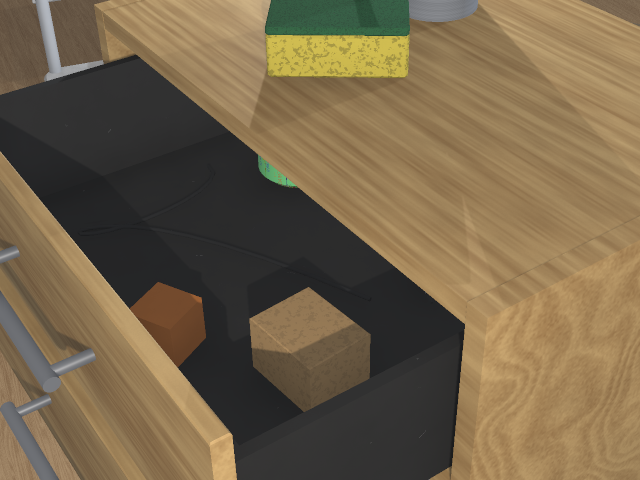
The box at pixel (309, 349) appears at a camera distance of 0.614 meters.
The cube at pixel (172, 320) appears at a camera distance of 0.650 meters.
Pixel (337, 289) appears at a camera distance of 0.729 meters.
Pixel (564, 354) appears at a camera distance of 0.558 meters.
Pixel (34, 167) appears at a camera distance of 0.815 meters.
